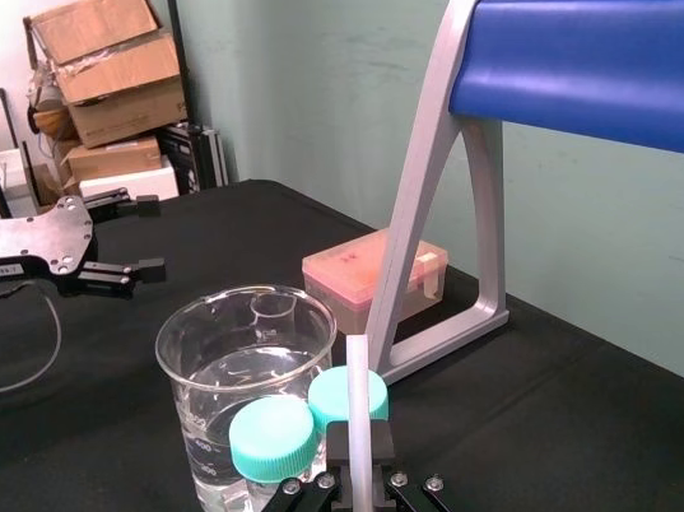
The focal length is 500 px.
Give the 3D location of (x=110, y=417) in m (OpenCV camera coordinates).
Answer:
(-0.178, 0.124, 0.377)

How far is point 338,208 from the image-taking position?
1.284m

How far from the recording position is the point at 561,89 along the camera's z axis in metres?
0.271

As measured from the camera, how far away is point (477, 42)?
12.22 inches

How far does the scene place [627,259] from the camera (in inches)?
26.87

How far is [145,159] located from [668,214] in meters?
1.600

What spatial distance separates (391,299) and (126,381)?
0.766 ft

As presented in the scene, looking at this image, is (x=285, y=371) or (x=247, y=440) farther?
(x=285, y=371)

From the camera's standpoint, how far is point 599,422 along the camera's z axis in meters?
0.358

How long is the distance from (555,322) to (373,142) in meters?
0.698

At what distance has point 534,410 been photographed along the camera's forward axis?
370 mm

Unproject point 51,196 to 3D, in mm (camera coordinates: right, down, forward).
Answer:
(-1396, -285, 2356)

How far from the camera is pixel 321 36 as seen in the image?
44.01 inches

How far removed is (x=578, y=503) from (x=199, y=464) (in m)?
0.224

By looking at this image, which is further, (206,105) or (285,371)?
(206,105)

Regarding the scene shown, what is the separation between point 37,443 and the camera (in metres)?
0.356

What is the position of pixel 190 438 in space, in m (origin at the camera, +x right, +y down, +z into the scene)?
(-0.080, 0.097, 0.261)

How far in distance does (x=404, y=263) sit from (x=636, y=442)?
0.646 ft

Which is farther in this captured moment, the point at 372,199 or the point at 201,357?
the point at 372,199

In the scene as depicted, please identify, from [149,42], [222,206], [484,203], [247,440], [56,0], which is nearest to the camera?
[247,440]

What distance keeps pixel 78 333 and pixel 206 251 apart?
7.59 inches

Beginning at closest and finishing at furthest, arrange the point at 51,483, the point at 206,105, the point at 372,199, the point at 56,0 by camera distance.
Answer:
1. the point at 51,483
2. the point at 372,199
3. the point at 206,105
4. the point at 56,0

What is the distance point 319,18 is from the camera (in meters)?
1.105
